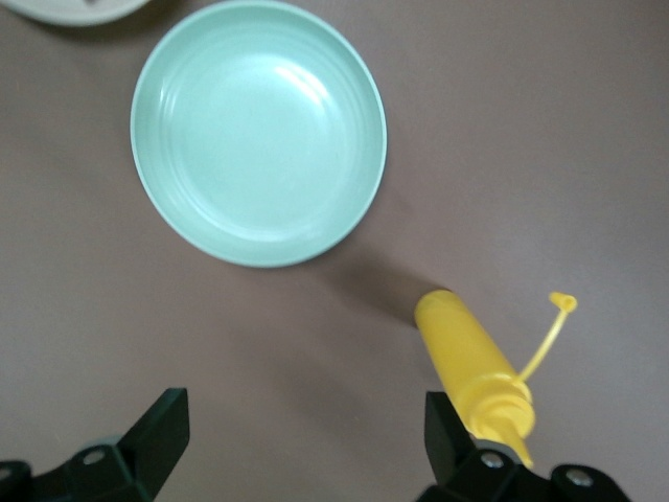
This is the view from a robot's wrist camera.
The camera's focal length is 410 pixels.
Q1. Along the line the hand is pointing, how far ahead of the fingertips does the yellow squeeze bottle lie? Tell me briefly.
A1. Roughly 0.068 m.

Q2. Along the line the hand is pointing, how far ahead of the fingertips does the mint green plate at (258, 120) lie? Tell me briefly.
A2. Roughly 0.186 m.

Q3. What left-right and up-down translation of the end effector aligns it with the mint green plate, leaving depth alone? Answer in a sentence.
A3. 0.052 m left and 0.147 m up should do it.

Q4. By how much, and which way, is the yellow squeeze bottle off to the side of the gripper? Tell me briefly.
A4. 0.102 m right, approximately.

